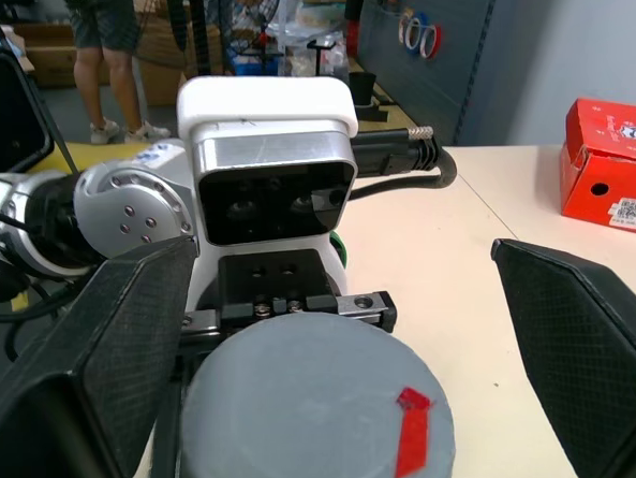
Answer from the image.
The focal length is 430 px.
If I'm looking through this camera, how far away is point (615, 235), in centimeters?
50.3 cm
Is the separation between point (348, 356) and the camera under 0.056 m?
No
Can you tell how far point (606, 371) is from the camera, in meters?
0.063 m
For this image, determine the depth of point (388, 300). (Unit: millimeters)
137 mm
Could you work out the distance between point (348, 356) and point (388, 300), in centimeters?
6.0 cm
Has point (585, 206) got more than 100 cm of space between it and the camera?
No
